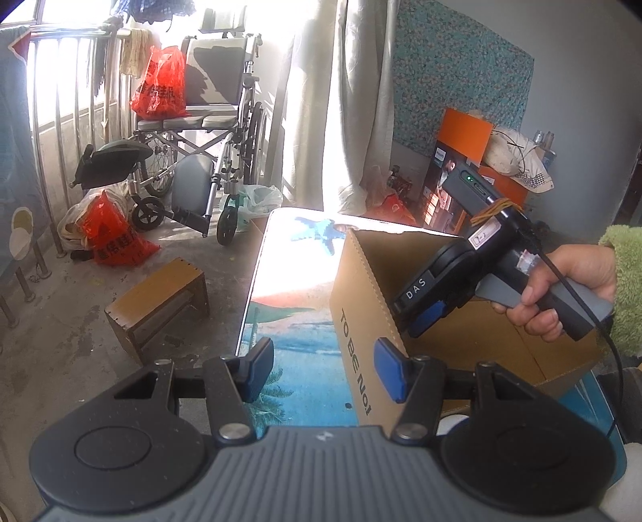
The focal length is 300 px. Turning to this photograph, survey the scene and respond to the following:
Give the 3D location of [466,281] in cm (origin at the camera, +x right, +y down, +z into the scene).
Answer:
(12.8, 0.8, 24.9)

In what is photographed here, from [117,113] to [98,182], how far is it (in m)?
1.026

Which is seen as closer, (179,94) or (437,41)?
(179,94)

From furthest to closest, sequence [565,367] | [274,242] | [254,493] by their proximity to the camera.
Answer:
[274,242] > [565,367] > [254,493]

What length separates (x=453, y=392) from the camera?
0.090 meters

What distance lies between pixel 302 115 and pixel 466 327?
42.99 inches

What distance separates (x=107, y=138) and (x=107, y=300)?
1.011m

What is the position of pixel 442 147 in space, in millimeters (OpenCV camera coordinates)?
(684, -725, 1526)

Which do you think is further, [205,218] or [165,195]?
[165,195]

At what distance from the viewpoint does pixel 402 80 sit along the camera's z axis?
1.618m

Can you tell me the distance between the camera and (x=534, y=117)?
175.5 cm

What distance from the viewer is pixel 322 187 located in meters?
1.408

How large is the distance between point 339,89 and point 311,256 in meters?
0.918

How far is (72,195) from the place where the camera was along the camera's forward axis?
3.497 ft

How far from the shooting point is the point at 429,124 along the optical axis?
181.3 cm

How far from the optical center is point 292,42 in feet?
3.288

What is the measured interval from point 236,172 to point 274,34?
90.8 cm

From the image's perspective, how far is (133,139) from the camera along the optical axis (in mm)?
988

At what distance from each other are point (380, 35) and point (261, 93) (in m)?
0.786

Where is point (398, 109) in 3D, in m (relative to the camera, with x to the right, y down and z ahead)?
(0.497, -1.099, 1.748)

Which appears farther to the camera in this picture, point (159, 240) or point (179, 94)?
point (159, 240)

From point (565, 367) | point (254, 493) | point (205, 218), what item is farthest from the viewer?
point (205, 218)

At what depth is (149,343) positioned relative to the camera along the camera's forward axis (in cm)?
73.8
